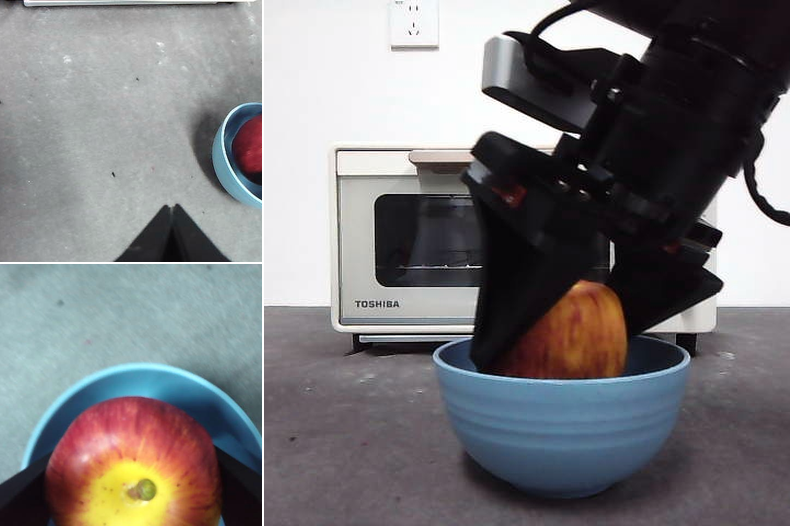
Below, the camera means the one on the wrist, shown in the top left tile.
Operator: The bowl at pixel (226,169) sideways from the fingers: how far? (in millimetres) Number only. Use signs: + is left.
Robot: -54
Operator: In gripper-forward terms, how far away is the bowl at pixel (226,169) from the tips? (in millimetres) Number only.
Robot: 197
